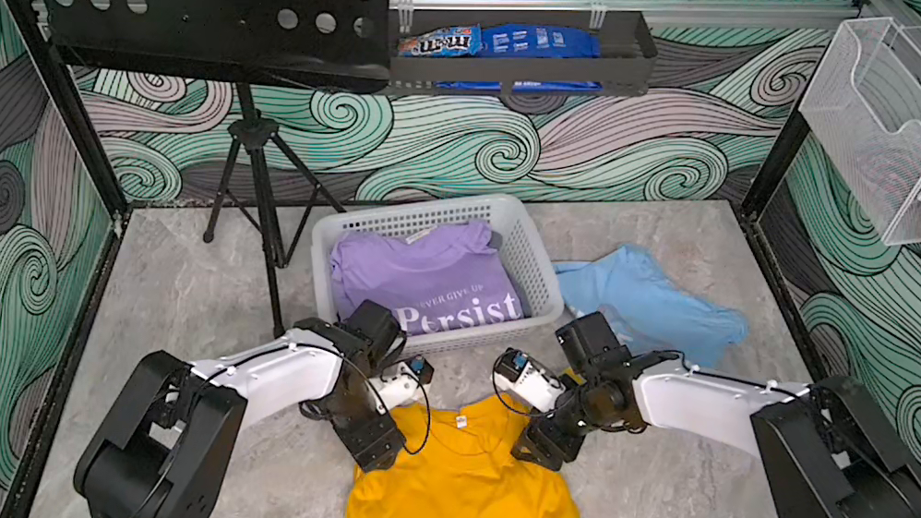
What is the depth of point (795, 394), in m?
0.53
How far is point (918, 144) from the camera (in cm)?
74.8
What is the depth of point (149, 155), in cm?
119.3
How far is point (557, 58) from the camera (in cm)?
91.8
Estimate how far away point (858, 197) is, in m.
0.88
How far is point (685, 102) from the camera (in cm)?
112.3
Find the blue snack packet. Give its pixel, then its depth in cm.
(508, 41), 94.5 cm
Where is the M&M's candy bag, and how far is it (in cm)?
(443, 42), 93.1 cm
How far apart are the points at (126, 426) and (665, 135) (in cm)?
99.7
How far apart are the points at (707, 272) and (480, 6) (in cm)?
58.6
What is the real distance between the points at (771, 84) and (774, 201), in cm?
24.2
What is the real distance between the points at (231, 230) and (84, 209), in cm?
25.1
